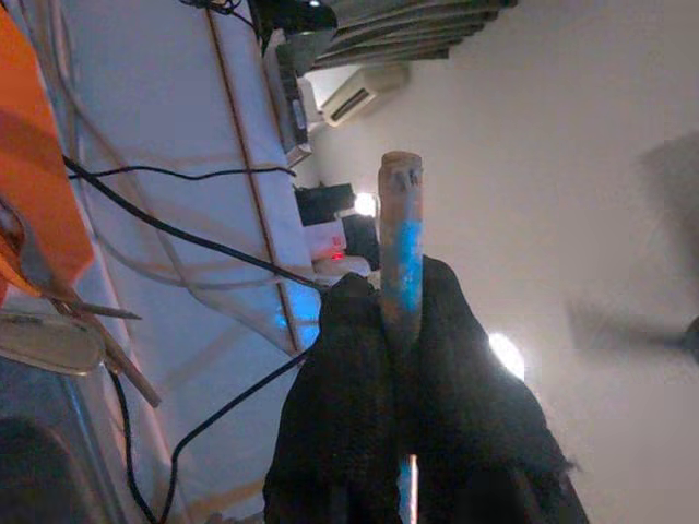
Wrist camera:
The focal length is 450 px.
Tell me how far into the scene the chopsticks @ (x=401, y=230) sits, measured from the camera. approximately 7.3 centimeters
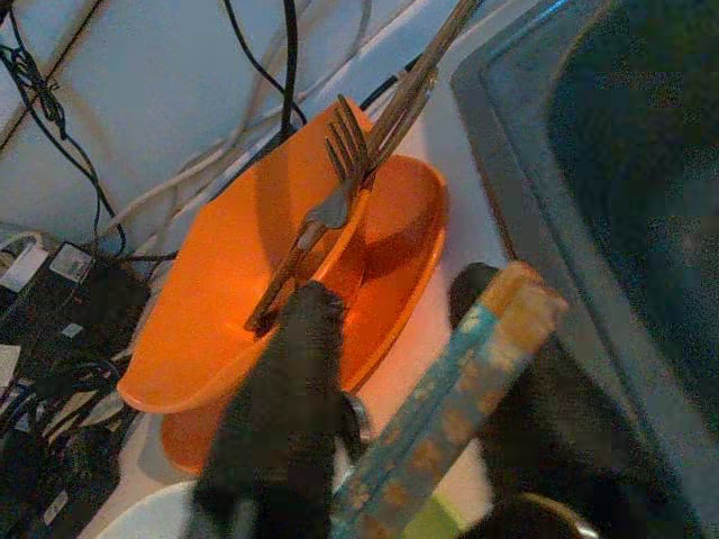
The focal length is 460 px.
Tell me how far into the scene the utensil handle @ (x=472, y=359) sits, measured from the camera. approximately 6.5 centimeters
